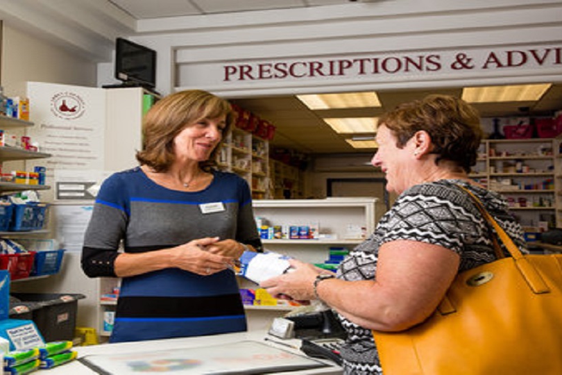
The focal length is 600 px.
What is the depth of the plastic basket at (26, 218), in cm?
448.8
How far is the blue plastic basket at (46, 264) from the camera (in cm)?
471.5
